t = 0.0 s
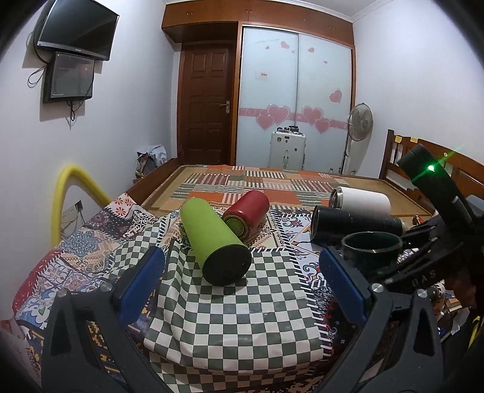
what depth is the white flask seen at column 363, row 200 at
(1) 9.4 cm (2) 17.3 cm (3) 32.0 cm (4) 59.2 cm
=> (3) 32.0 cm
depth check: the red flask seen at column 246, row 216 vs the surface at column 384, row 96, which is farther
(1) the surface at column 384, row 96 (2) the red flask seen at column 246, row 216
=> (1) the surface at column 384, row 96
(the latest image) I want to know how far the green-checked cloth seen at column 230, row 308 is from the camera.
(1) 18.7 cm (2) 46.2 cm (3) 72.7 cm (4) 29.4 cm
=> (1) 18.7 cm
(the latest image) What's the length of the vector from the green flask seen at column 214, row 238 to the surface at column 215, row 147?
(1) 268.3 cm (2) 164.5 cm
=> (1) 268.3 cm
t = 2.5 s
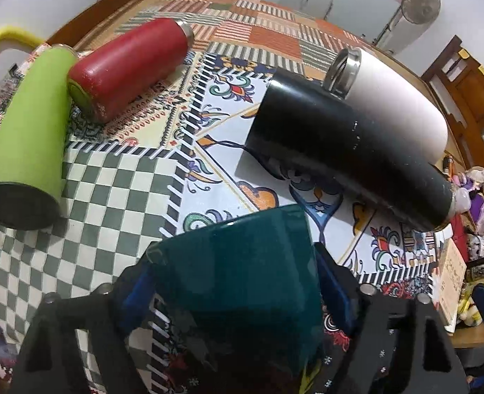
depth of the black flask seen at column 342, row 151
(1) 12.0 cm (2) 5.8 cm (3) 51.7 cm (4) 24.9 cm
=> (1) 12.0 cm
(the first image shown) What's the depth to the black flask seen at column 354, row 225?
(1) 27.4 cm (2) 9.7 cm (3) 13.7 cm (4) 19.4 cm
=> (1) 27.4 cm
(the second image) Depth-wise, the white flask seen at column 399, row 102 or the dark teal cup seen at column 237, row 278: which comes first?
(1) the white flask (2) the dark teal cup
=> (2) the dark teal cup
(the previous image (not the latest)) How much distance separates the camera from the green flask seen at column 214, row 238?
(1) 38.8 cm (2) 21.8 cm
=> (2) 21.8 cm
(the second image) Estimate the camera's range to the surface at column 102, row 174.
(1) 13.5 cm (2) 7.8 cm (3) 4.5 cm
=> (1) 13.5 cm
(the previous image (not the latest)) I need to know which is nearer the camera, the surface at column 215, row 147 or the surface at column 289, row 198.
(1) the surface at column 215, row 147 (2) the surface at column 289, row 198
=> (2) the surface at column 289, row 198
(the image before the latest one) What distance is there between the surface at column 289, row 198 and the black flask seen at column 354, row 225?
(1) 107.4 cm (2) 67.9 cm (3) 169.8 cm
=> (2) 67.9 cm
